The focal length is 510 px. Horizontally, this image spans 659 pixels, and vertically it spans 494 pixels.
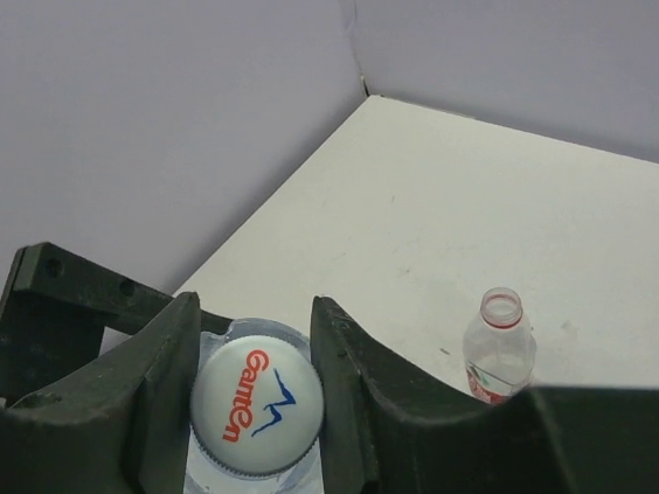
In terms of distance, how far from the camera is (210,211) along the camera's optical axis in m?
0.789

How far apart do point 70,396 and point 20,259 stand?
0.504 ft

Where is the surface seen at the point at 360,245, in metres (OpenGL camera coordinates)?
(0.041, 0.002, -0.730)

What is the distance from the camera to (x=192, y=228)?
773 millimetres

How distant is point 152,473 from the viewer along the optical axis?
8.0 centimetres

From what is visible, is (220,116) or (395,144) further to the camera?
(395,144)

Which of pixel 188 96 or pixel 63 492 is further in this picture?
pixel 188 96

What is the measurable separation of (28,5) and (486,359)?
1.903ft

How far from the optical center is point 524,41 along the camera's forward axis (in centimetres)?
66.5

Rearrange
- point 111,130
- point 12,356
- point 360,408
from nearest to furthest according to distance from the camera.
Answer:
point 360,408
point 12,356
point 111,130

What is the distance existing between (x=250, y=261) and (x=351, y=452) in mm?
698

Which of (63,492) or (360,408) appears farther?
(360,408)

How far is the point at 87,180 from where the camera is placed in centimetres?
62.0

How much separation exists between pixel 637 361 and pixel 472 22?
451mm

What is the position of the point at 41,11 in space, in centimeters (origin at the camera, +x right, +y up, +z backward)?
(-31.2, 25.7, -50.9)

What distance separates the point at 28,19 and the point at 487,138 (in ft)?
2.059

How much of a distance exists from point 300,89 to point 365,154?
15.0cm

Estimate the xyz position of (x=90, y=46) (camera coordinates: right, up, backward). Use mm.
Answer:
(-280, 237, -561)

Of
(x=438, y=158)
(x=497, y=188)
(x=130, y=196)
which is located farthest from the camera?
(x=438, y=158)

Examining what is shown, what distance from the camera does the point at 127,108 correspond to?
0.623 meters

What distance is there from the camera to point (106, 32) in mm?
569

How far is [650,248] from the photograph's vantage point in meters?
0.606

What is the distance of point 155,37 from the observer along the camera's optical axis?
0.617m
